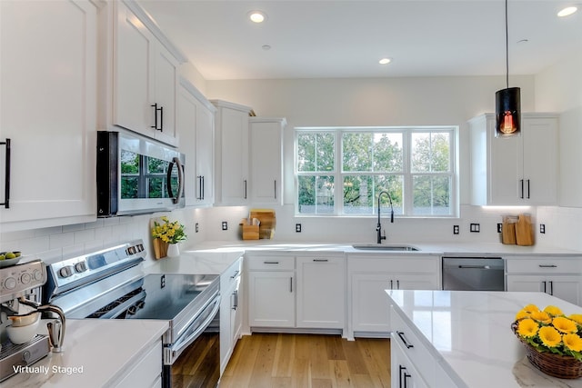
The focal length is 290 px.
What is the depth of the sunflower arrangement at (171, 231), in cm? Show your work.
Opposite edges: (151, 229), (185, 229)
True size ~ 28.0 cm
Apparent size = 185 - 151 = 34 px
Depth = focal length * true size / apparent size = 290 * 28.0 / 34 = 238.8 cm
